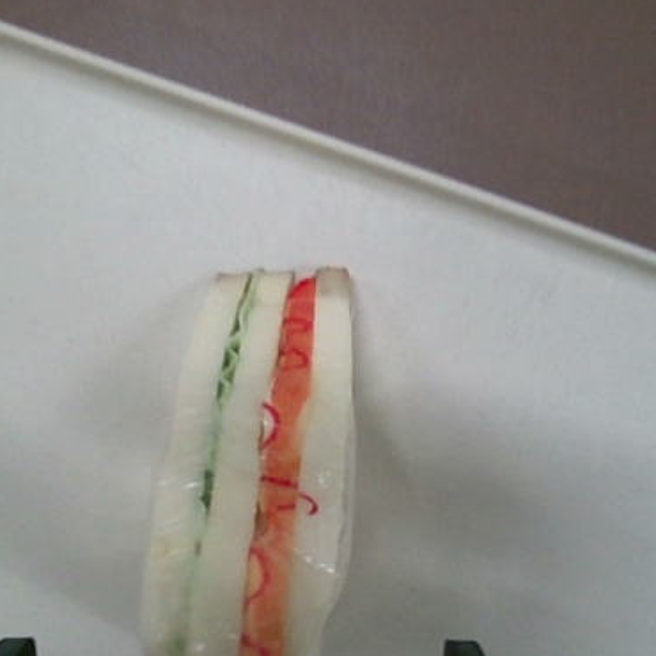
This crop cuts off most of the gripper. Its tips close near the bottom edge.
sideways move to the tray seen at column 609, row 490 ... Right 122mm
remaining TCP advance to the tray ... 82mm
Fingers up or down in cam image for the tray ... Up
